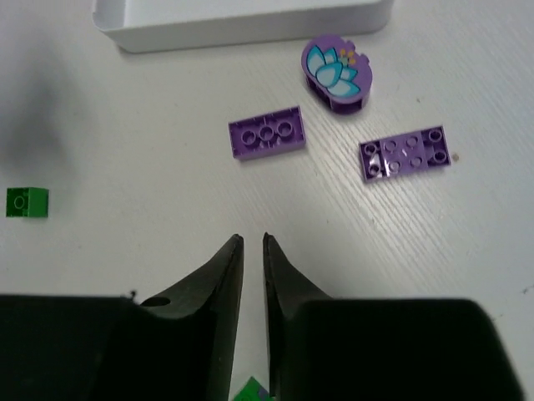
**Which way, right or left, should a helper shove the small green studded plastic brick at pixel column 27, row 202, as seen by the camera, so the gap between it and the gripper shrinks?**
right

**Pushing the small green studded plastic brick at pixel column 27, row 202 leftward: does that bring it nearer the image centre?**
no

